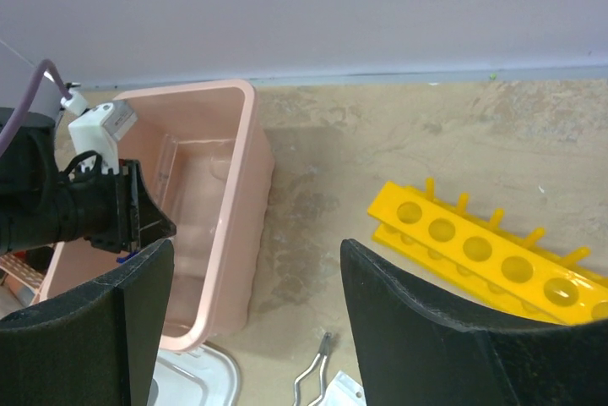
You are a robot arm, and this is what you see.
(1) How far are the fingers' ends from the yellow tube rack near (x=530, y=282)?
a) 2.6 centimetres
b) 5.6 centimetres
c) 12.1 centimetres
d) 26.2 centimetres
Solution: d) 26.2 centimetres
